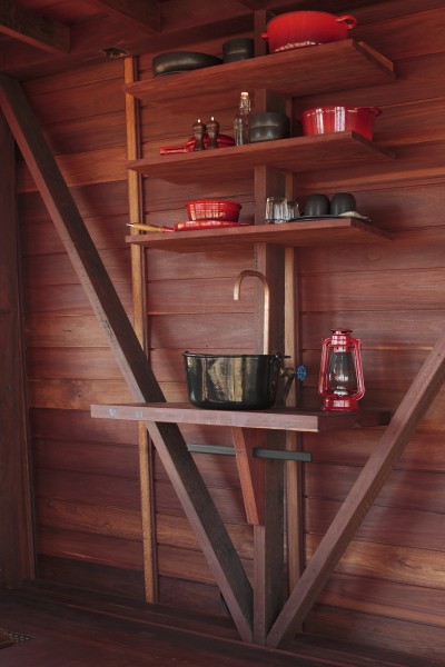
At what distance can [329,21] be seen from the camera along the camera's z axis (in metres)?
2.95

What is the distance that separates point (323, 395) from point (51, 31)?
1.78 meters

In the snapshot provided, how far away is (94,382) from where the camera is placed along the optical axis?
13.1ft

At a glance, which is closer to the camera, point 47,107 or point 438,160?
point 438,160

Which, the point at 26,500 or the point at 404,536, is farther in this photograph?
the point at 26,500

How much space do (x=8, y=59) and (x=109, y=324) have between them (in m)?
1.22

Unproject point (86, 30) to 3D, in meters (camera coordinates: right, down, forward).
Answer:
(-0.53, -1.18, 3.71)

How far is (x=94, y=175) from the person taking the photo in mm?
3938

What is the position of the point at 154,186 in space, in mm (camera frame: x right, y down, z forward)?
(-270, -581, 3750)

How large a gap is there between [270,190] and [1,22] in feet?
3.84

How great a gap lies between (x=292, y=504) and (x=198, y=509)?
332 mm

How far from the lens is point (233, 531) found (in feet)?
11.8

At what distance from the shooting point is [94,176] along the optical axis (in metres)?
3.94

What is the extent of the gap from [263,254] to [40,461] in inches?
63.6

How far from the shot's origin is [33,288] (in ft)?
13.7

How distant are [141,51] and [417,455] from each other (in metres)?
1.86

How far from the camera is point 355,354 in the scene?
120 inches

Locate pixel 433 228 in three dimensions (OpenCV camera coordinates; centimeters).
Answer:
(69, -34, 312)

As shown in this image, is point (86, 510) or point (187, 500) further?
point (86, 510)

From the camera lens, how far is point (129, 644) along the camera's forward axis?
330cm

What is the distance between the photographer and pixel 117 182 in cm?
387
